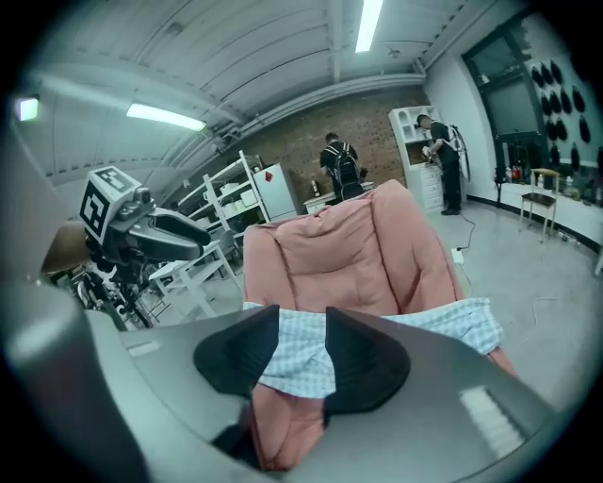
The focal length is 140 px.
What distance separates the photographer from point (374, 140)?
2.298 metres

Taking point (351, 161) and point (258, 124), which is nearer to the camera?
point (351, 161)

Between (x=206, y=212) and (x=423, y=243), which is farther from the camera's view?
(x=206, y=212)

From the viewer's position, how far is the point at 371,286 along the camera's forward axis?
17.26 inches

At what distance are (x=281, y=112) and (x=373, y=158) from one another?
1.974 meters

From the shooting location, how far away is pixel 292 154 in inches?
104.59

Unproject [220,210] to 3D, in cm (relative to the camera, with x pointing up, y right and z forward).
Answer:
(53.2, -175.9, 266.3)

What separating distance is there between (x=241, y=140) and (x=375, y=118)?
2.839 metres

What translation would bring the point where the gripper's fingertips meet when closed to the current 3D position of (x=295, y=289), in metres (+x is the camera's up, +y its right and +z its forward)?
(-0.132, -0.030, 0.375)

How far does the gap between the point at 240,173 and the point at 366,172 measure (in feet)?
8.357

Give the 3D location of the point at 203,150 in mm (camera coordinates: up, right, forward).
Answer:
(1858, -2219, 2388)

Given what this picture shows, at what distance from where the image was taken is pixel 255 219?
9.436 feet

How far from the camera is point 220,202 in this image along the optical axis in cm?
271.6

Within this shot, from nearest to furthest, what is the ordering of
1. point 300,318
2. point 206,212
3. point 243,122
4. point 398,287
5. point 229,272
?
point 300,318, point 398,287, point 229,272, point 243,122, point 206,212

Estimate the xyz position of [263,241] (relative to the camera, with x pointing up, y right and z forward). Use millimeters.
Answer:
(-17, -159, 516)

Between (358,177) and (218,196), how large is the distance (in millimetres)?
2788

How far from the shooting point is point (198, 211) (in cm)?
274.5

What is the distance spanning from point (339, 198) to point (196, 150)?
304.4 cm

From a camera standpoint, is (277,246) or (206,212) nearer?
(277,246)

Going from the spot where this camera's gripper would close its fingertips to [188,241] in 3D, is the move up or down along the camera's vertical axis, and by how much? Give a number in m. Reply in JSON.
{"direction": "up", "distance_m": 0.045}

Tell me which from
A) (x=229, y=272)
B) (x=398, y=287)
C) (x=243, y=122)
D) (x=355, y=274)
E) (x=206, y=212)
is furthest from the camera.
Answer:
(x=206, y=212)

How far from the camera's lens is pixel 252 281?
42.0 cm

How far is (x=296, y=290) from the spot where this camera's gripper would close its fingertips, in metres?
0.398

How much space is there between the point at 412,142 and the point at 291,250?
10.160 ft

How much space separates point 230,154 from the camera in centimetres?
279.7

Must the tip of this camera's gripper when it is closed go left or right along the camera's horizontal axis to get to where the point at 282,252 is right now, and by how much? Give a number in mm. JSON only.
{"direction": "left", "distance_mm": 81}

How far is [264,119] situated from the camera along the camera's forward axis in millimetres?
2168
